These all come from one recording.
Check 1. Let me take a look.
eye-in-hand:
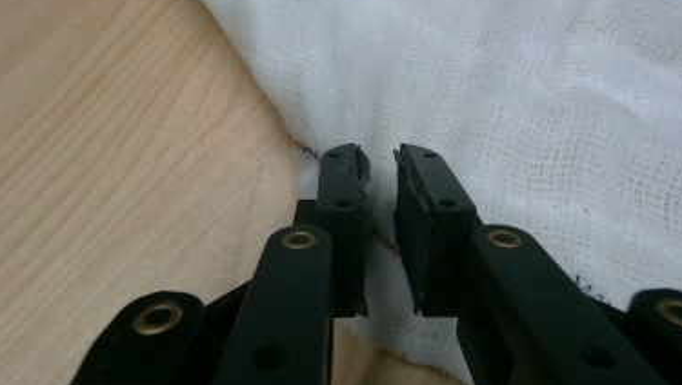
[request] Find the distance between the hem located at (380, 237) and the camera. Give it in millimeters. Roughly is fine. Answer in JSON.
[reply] {"value_mm": 99}
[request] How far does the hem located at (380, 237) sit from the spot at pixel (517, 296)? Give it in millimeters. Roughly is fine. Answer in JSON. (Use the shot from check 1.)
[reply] {"value_mm": 43}
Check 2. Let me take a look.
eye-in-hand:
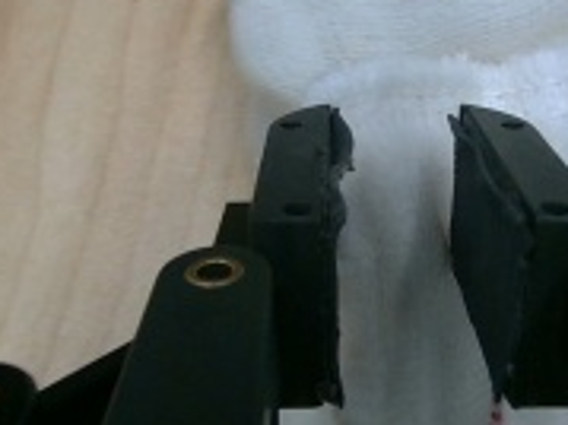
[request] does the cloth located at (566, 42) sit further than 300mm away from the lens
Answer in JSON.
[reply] {"value": false}
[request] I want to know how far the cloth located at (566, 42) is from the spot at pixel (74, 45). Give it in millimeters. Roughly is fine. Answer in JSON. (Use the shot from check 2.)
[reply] {"value_mm": 110}
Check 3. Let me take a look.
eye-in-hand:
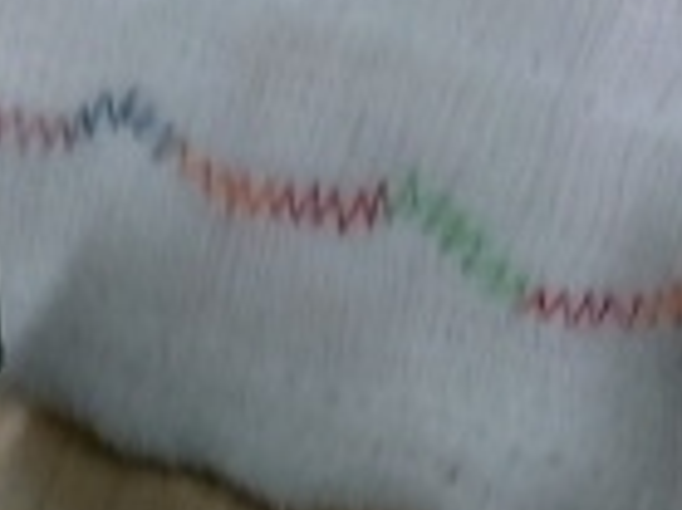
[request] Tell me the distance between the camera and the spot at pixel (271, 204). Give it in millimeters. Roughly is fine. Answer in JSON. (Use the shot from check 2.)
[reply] {"value_mm": 84}
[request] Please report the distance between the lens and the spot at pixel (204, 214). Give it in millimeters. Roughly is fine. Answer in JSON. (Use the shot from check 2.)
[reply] {"value_mm": 144}
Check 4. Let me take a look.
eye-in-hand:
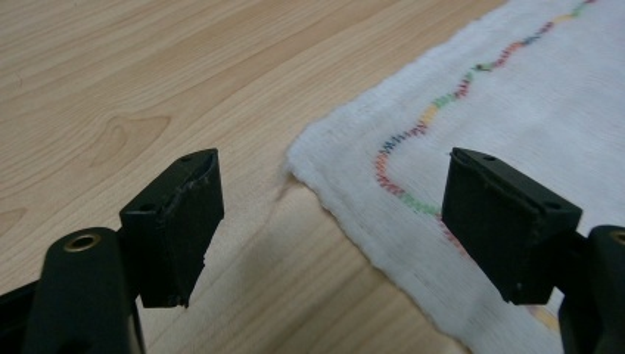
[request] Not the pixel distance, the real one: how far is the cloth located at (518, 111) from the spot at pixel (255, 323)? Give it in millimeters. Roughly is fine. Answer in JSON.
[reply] {"value_mm": 146}
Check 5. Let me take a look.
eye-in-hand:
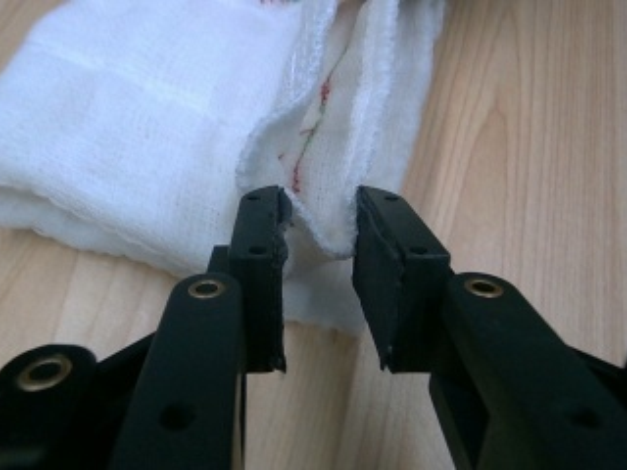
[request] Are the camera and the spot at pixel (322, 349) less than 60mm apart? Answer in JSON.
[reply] {"value": false}
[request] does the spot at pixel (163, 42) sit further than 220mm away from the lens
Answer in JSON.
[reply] {"value": false}
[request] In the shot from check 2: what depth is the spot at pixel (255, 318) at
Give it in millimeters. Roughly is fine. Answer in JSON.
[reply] {"value_mm": 69}
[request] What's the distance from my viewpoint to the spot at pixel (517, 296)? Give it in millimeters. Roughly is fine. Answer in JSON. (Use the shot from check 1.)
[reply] {"value_mm": 60}
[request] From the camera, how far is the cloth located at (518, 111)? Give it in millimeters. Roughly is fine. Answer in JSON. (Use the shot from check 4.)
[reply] {"value_mm": 148}
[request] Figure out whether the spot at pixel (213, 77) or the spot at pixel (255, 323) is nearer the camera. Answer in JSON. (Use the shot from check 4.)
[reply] {"value": "spot at pixel (255, 323)"}
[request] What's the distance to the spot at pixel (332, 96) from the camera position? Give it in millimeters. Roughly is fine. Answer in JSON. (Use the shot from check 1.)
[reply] {"value_mm": 116}
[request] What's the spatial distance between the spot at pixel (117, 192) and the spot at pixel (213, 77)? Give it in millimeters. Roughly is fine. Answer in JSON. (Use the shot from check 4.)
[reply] {"value_mm": 69}
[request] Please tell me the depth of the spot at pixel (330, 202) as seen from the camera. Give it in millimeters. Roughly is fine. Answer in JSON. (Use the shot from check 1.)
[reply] {"value_mm": 80}
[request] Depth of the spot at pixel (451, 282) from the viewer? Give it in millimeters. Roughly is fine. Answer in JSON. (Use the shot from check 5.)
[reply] {"value_mm": 76}
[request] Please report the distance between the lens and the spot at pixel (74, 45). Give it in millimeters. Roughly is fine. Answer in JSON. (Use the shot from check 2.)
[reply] {"value_mm": 165}
